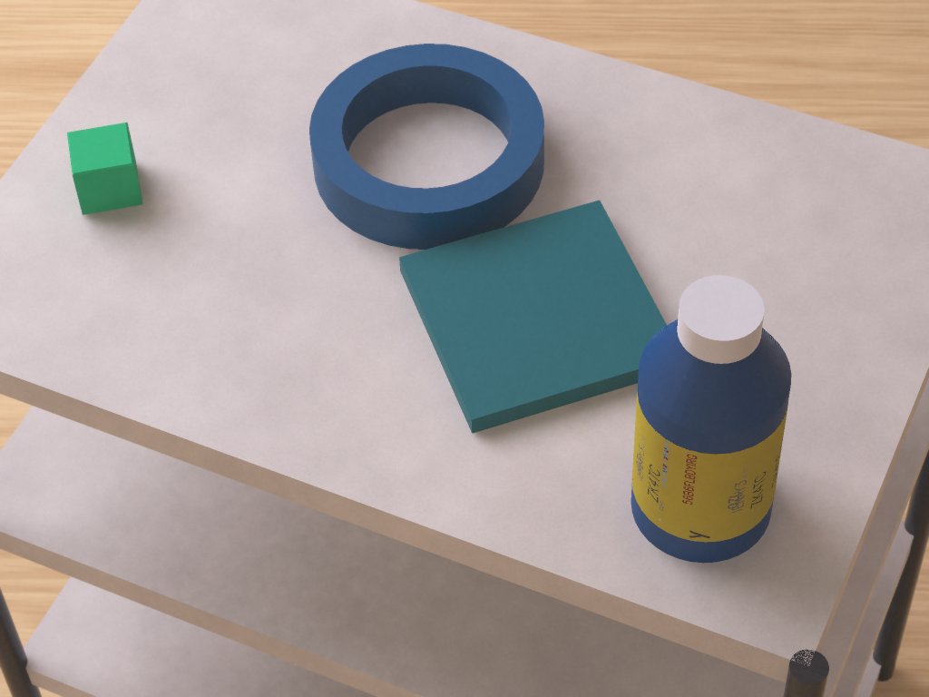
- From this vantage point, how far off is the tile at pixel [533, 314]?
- I'd say 35 inches.
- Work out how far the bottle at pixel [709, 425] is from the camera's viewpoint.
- 30 inches or so.
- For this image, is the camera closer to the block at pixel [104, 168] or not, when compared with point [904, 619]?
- yes
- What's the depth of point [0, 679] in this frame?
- About 52 inches from the camera.
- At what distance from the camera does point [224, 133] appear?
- The depth is 38 inches.
